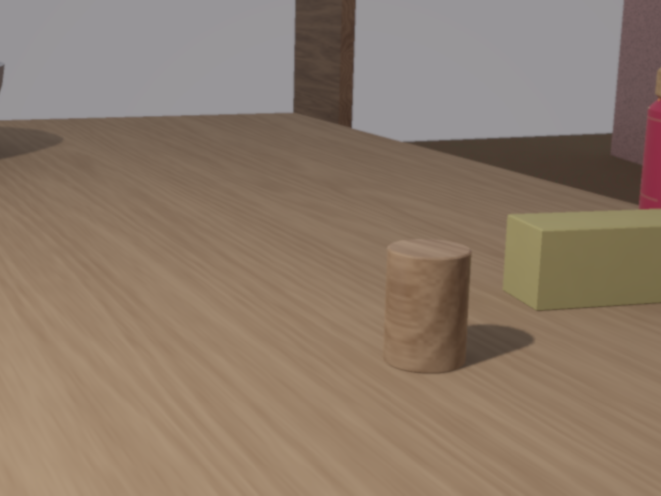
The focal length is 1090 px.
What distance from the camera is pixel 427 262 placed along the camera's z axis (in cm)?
36.4

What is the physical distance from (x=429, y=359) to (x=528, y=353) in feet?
0.15

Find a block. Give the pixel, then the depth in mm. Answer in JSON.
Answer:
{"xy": [603, 258], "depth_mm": 453}

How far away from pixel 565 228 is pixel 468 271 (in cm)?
8.8

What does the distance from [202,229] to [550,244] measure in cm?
21.1

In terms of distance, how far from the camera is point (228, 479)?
0.949 ft

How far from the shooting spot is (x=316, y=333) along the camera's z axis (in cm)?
41.4

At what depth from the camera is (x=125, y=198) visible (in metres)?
0.66

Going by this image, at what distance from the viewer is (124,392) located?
349mm

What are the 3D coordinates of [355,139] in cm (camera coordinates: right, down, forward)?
(2.2, -9.5, 95.5)

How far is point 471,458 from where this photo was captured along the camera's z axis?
12.07 inches

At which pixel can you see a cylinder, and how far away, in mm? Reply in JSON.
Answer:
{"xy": [426, 305], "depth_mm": 367}

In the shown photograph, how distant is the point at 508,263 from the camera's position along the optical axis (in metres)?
0.47

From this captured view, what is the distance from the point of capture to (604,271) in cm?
45.5

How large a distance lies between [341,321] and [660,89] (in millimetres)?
205

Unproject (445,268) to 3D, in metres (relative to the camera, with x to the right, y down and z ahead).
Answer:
(0.038, 0.007, 0.365)
